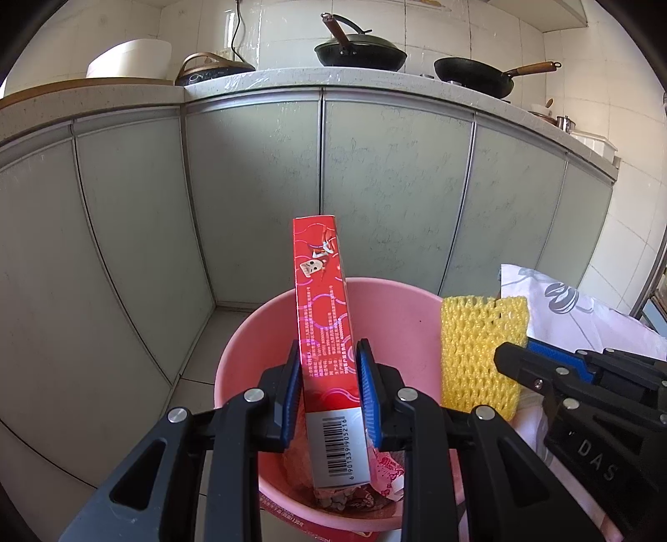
camera-to-surface at x=195, y=446 distance:
0.06 meters.
the surface at x=168, y=390 vs the surface at x=309, y=264 farther:
The surface at x=168, y=390.
the surface at x=372, y=186 depth value:
0.62 meters.
viewer distance to the surface at x=373, y=140:
0.55 meters.
farther object (the surface at x=318, y=452 | the surface at x=532, y=340):
The surface at x=532, y=340.
true distance the surface at x=372, y=186 to the surface at x=373, y=140:
0.12 meters.
real distance the surface at x=309, y=264 to the surface at x=532, y=340:
0.13 meters.
